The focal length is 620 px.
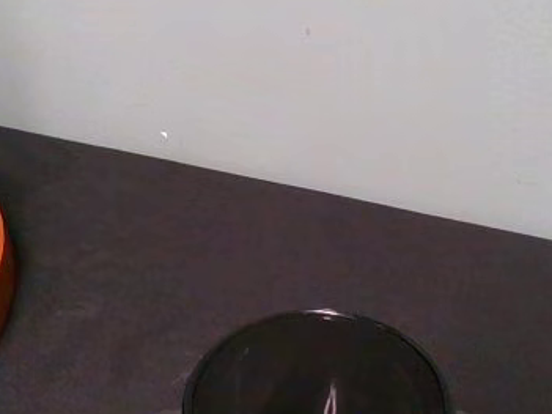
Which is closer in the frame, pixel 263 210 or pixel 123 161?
pixel 263 210

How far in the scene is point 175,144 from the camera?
41.1cm

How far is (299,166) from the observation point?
14.65 inches

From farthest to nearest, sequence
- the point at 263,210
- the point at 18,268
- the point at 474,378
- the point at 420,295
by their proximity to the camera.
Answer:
the point at 263,210 > the point at 18,268 > the point at 420,295 > the point at 474,378

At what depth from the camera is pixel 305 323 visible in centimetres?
18.3

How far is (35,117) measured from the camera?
462mm

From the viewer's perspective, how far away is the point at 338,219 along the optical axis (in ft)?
1.129

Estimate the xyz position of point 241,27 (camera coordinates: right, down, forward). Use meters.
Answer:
(-0.019, -0.098, 0.348)

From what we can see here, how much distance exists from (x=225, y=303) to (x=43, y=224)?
0.133 metres

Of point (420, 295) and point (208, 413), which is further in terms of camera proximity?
point (420, 295)

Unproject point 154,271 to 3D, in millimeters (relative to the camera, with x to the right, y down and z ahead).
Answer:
(-60, 33, 309)

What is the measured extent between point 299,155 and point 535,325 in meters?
0.166

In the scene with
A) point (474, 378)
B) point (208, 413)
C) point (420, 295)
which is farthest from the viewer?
point (420, 295)

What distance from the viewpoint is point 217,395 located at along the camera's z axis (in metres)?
0.177

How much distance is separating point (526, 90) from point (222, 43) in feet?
0.546

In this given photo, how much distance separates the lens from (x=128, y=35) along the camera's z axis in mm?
387

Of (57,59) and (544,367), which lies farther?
(57,59)

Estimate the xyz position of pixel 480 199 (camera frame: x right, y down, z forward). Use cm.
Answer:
(10.9, -0.4, 32.8)

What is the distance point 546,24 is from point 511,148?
61 millimetres

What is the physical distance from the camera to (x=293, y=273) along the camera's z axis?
0.302 meters

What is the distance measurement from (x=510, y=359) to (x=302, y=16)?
0.650 feet

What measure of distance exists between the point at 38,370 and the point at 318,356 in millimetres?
130

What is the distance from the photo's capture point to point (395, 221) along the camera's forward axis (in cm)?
34.0
